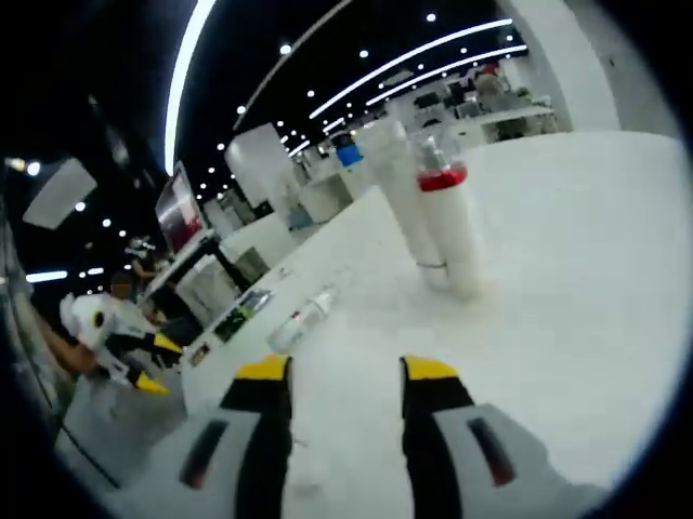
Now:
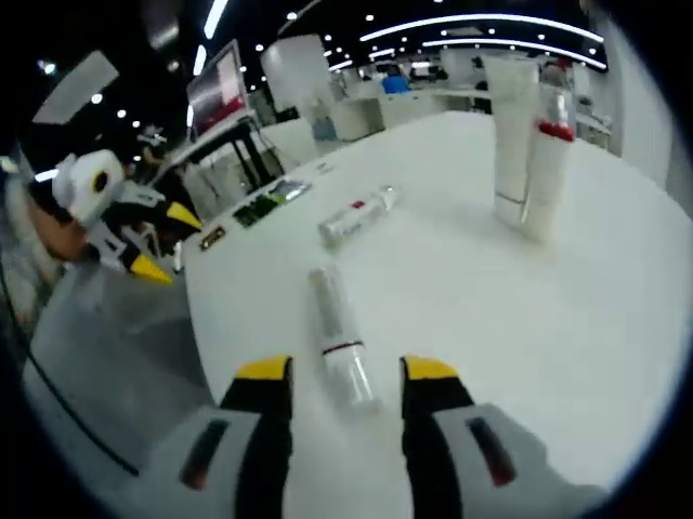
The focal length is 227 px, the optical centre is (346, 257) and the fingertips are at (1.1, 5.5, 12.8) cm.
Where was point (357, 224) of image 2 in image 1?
[298, 333]
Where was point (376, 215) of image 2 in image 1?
[313, 321]
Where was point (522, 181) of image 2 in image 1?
[432, 245]
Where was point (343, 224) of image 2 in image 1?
[286, 335]
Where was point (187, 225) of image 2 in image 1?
[172, 351]
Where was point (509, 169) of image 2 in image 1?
[416, 238]
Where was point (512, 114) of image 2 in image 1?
[396, 183]
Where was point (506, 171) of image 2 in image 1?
[415, 241]
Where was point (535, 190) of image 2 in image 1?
[447, 250]
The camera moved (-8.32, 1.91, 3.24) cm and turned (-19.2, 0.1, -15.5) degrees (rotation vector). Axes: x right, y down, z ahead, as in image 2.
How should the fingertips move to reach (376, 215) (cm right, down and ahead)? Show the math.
Same point in image 1: (313, 321)
Lens distortion: small
Without the rotation = (313, 321) rotated by (19.2, -0.1, 15.5) degrees = (308, 233)
Shift in x = 308 - 376 = -68 px
Pixels from centre = 308 - 346 = -38 px
Depth = (focal length × move right - pixels from centre × move ahead) / shift = (227 × (-8.32) - (-38) × 3.24) / (-68) = (-1888.64 - (-123.12)) / (-68) = -1765.52 / (-68) = 26.0 cm
Right of the camera = (x - centre x) × depth / focal length = (376 - 346) × 26.0 / 227 = 3.4 cm
Down from the camera = (y - centre y) × depth / focal length = (215 - 257) × 26.0 / 227 = -4.8 cm
Offset = (right, down, depth) - fingertips = (3.4, -4.8, 26.0) - (1.1, 5.5, 12.8) = (2.3, -10.3, 13.2) cm
Between the fingers? no
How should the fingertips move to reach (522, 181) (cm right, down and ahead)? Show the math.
Same point in image 1: (432, 245)
Lens distortion: too large to triangulate
Depth ≈ 16.9 cm
Right of the camera ≈ 17.8 cm
Down from the camera ≈ -7.8 cm
Offset = (right, down, depth) - fingertips = (17.8, -7.8, 16.9) - (1.1, 5.5, 12.8) = (16.7, -13.3, 4.1) cm
Between the fingers? no
